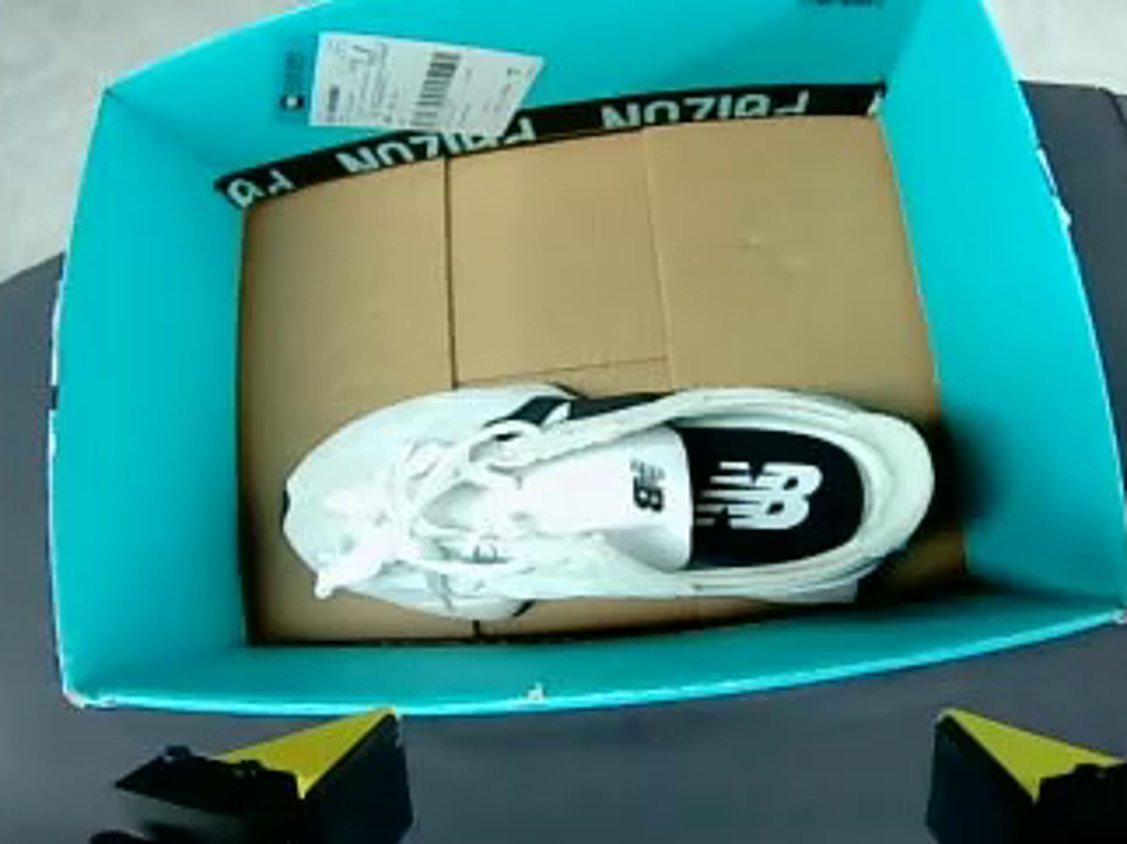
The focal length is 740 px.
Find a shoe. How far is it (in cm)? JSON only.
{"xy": [474, 502], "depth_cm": 28.8}
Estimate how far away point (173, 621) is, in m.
0.288
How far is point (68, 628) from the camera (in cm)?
21.4
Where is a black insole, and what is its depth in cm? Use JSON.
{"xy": [771, 488], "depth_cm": 31.9}
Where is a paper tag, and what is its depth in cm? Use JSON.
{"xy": [376, 82], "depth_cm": 30.5}
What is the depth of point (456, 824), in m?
0.349
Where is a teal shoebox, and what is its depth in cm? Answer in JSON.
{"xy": [694, 29], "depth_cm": 30.6}
